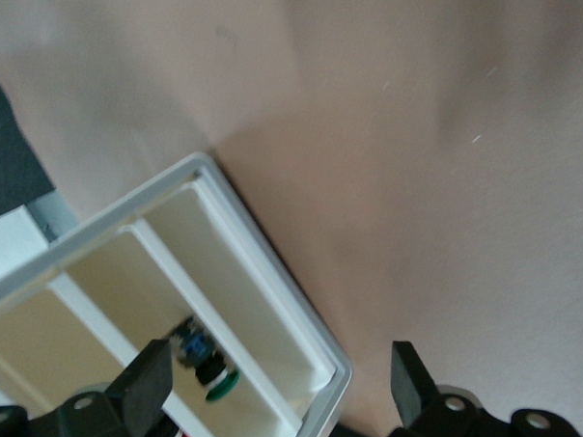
Operator: how far left-right is the green-capped button at <215, 382> relative to the hand
In millimetres, please. Just the number. Positive means right.
Robot: -74
Operator: How far forward is the green-capped button at <215, 382>, measured from the fingertips along where the gripper points? In millimetres, please. Just the number.
Robot: 178
Operator: How much higher or lower than the tool line is the green-capped button at <215, 382>, as seen by the wrist camera? In millimetres, please. Just the number. Count up as positive.
Robot: -107
